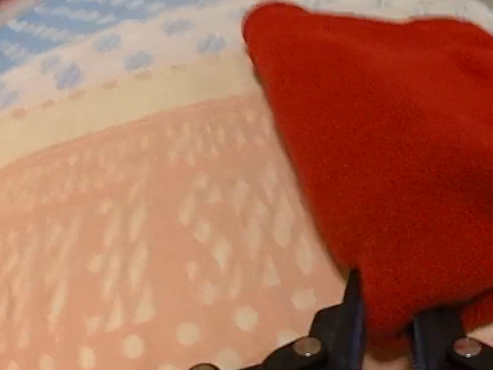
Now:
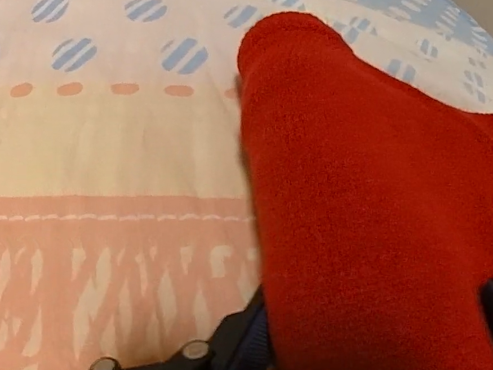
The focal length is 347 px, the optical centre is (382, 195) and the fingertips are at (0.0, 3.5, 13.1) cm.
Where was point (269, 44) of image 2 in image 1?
[258, 21]
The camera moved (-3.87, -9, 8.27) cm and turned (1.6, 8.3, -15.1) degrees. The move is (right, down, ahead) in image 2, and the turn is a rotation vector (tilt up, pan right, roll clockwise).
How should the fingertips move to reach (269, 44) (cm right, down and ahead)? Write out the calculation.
Same point in image 1: (258, 21)
Lens distortion: too large to triangulate
Depth by eye ≈ 15.0 cm
Right of the camera ≈ -5.5 cm
Down from the camera ≈ -7.3 cm
From the fingertips = (right, down, depth) - fingertips = (-5.5, -7.3, 15.0) - (0.0, 3.5, 13.1) = (-5.5, -10.8, 1.9) cm
Would closing now pinch that exact spot? no
